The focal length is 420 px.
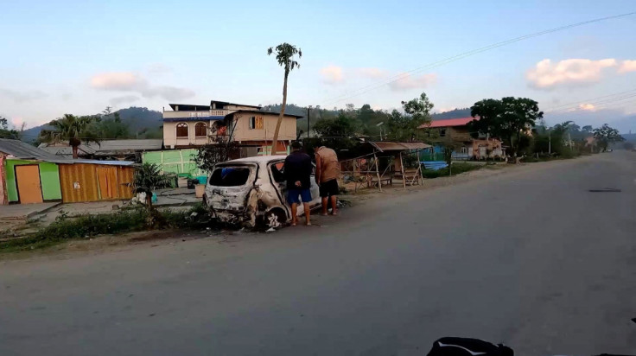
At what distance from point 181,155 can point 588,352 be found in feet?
97.7

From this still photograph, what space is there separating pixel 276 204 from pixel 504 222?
473 cm

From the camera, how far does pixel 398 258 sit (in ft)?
19.8

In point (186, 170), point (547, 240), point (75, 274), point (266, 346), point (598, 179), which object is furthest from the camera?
point (186, 170)

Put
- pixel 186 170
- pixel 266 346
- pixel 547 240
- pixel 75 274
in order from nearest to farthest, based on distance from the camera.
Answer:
pixel 266 346 → pixel 75 274 → pixel 547 240 → pixel 186 170

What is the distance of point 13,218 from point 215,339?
12.3 metres

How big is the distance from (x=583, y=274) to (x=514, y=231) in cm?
269

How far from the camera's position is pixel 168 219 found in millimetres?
9688

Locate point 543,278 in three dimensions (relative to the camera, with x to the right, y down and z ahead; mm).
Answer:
(2687, 1202, 5008)

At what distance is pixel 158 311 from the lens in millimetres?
4270

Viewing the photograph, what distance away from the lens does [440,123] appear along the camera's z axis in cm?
6962

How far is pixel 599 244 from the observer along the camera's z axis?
665cm

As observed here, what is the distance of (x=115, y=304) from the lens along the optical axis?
450cm

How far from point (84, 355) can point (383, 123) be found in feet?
165

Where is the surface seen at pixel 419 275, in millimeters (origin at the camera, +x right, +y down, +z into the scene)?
(1266, 1212, 5230)

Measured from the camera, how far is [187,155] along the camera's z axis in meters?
30.5

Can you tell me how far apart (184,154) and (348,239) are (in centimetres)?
2528

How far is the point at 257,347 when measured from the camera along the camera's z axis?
3.41 m

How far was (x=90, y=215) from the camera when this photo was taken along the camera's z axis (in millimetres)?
9391

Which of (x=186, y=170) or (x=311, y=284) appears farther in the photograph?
(x=186, y=170)

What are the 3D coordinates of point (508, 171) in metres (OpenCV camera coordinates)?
(14.56, -0.50, 32.06)

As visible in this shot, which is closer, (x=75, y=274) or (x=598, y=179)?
(x=75, y=274)
